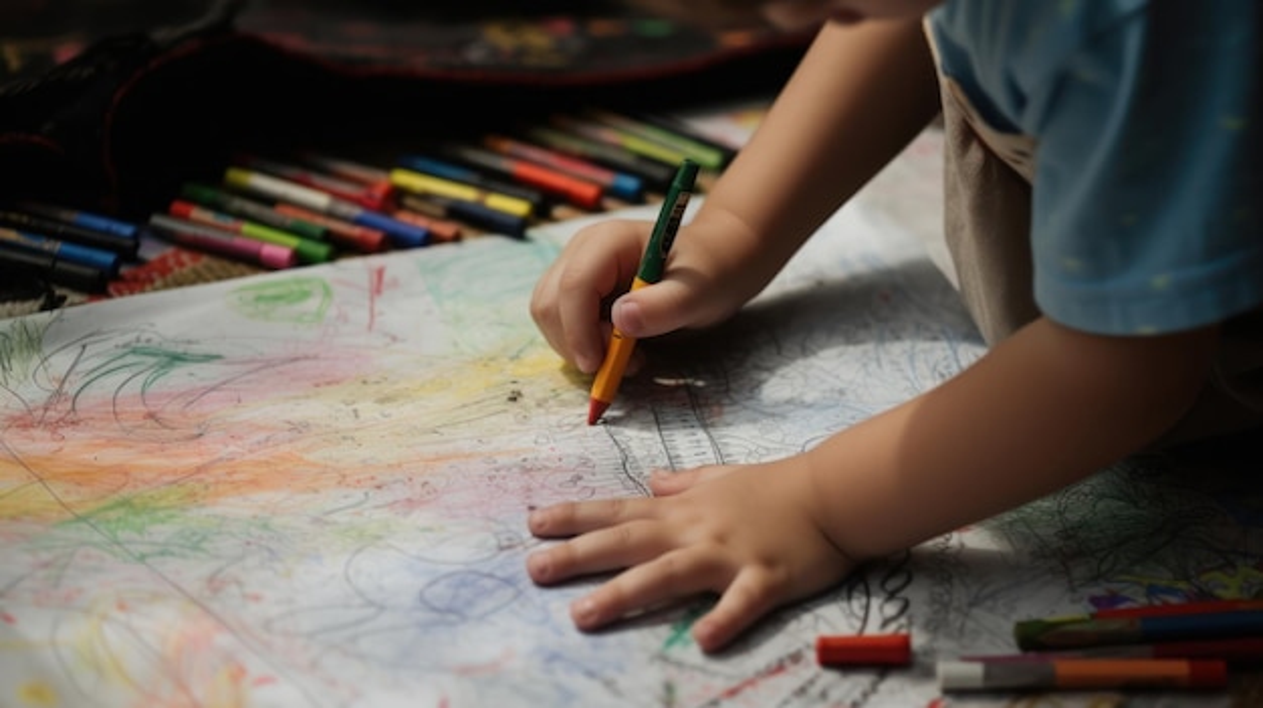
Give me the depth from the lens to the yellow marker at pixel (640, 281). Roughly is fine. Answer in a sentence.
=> The estimated depth of the yellow marker at pixel (640, 281) from the camera is 36 inches.
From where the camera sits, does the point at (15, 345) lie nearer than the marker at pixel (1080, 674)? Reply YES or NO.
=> NO
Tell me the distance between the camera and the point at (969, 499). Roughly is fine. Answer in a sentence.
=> The camera sees the point at (969, 499) at a depth of 32 inches.
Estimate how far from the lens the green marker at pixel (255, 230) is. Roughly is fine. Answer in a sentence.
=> The depth at the green marker at pixel (255, 230) is 41 inches.
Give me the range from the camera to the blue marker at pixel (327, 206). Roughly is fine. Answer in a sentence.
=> The depth at the blue marker at pixel (327, 206) is 42 inches.
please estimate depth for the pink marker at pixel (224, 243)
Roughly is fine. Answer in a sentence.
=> From the lens, the pink marker at pixel (224, 243) is about 41 inches away.
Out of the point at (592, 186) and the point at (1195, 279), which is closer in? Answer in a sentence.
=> Of the point at (1195, 279) and the point at (592, 186), the one nearer the lens is the point at (1195, 279).
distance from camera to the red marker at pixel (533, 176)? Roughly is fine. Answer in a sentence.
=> From the lens, the red marker at pixel (533, 176) is about 44 inches away.
